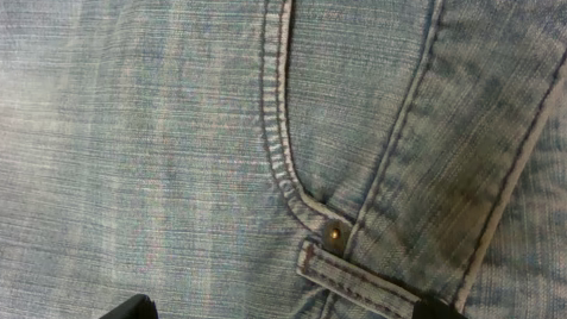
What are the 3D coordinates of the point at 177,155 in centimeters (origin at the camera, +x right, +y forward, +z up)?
(-3.7, 13.4, 0.1)

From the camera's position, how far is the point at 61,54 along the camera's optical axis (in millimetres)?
150

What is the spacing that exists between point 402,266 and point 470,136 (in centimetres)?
4.4

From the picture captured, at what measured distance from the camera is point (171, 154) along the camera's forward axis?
0.135 meters

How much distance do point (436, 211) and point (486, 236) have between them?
0.016m

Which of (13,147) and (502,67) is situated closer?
(502,67)

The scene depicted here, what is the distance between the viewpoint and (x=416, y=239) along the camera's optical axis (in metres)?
0.117

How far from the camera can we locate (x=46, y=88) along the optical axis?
0.152 metres

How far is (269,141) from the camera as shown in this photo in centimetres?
12.7

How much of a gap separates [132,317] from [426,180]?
85 mm

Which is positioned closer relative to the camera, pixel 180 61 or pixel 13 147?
pixel 180 61

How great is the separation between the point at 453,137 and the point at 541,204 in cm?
3.1

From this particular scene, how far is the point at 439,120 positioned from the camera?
11.1 cm

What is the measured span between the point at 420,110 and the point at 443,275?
0.051 metres

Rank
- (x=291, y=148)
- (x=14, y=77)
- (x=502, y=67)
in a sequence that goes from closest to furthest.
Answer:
1. (x=502, y=67)
2. (x=291, y=148)
3. (x=14, y=77)

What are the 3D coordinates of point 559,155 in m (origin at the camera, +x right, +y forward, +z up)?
(0.076, 0.105, 0.001)

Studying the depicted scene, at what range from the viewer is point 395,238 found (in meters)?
0.118

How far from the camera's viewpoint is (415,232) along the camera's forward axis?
0.384 ft

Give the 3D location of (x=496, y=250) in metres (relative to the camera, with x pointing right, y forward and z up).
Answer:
(0.062, 0.111, -0.027)

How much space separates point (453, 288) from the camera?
0.115 m

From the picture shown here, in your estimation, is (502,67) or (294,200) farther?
(294,200)

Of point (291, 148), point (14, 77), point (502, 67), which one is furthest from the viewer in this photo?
point (14, 77)

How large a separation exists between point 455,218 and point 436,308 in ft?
0.131
